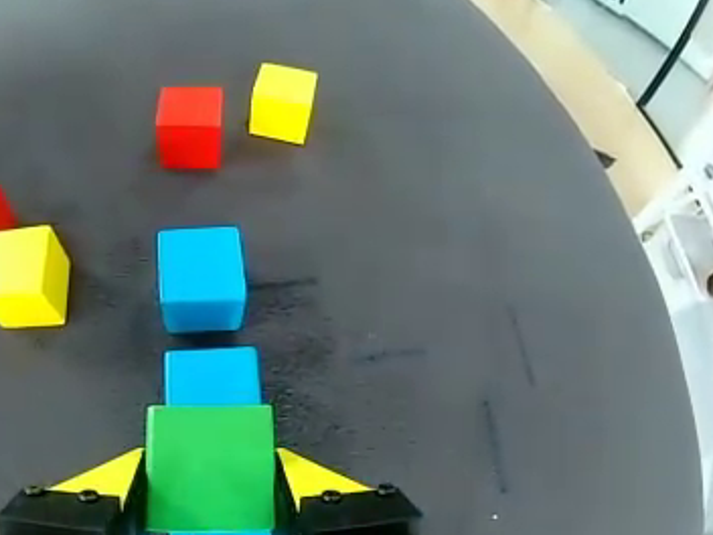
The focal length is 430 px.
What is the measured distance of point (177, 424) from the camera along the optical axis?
8.5cm

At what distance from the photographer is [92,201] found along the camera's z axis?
17.3 cm

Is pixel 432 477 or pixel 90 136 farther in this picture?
pixel 90 136

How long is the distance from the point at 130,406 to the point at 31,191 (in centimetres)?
12.4

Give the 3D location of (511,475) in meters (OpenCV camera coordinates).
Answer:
(0.077, 0.089, 0.171)

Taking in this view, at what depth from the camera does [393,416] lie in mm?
167

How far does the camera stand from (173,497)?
7.6 cm

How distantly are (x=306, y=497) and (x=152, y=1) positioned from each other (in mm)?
367

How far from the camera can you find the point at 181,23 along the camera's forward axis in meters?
0.265

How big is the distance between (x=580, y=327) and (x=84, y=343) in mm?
255

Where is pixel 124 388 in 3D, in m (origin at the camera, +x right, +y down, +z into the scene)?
(-0.085, 0.046, 0.139)

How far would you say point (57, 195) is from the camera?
0.553 feet

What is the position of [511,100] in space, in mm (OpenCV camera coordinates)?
(139, -137, 326)

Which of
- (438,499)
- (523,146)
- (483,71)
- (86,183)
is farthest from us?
(483,71)

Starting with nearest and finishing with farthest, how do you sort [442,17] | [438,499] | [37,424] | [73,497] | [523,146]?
[73,497]
[37,424]
[438,499]
[523,146]
[442,17]

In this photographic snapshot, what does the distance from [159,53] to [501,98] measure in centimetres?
26.2

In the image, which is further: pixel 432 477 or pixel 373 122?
pixel 373 122

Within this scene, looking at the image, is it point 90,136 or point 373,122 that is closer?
point 90,136

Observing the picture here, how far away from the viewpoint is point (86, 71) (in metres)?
0.216

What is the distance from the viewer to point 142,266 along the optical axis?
6.48 inches

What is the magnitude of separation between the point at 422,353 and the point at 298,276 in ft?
0.210

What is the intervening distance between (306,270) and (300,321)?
0.024 meters

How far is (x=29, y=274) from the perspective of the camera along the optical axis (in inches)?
4.68
